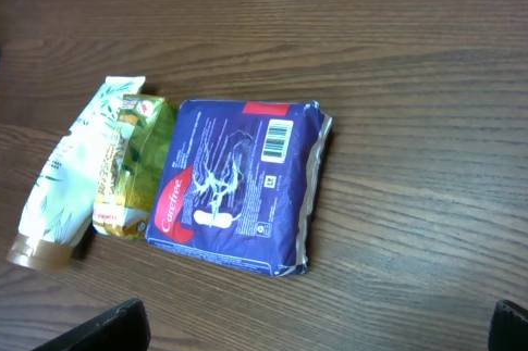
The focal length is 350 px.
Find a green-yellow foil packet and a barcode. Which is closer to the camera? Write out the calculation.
Green-yellow foil packet: pixel (137, 151), depth ≈ 30.7 cm
Barcode: pixel (278, 137), depth ≈ 25.8 cm
Depths: 25.8 < 30.7
Answer: barcode
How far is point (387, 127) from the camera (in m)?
0.293
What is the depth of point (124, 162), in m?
0.299
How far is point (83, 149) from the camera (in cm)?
33.7
